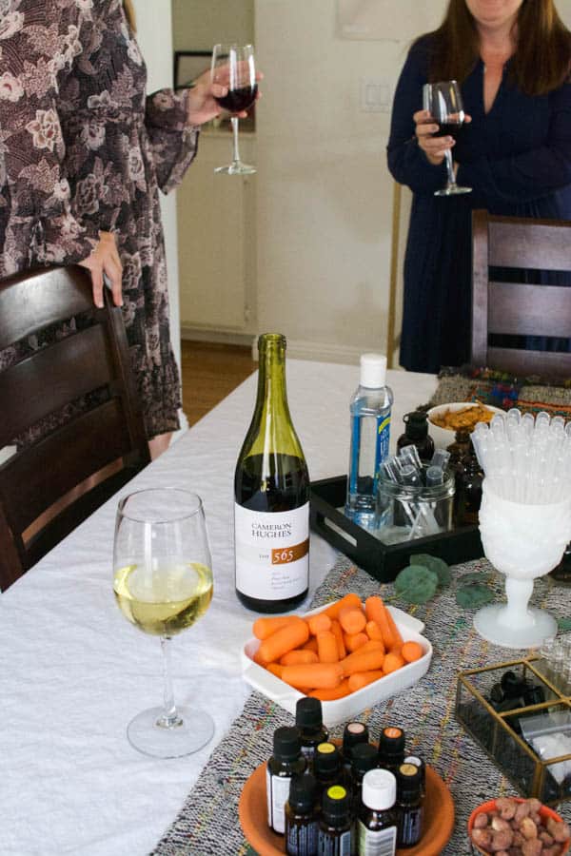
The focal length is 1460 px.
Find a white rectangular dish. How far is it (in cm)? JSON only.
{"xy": [356, 697], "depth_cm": 136.1}
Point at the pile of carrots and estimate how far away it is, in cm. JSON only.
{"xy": [333, 647], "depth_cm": 141.1}
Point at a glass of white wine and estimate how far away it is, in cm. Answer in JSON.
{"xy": [163, 600], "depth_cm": 132.1}
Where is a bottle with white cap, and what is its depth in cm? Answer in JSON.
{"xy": [367, 439], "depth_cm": 166.0}
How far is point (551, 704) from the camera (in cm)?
129.7
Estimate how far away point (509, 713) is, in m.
1.299
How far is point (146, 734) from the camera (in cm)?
134.8
